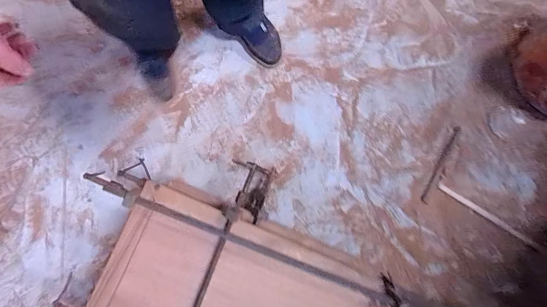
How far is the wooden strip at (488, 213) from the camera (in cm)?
83.3
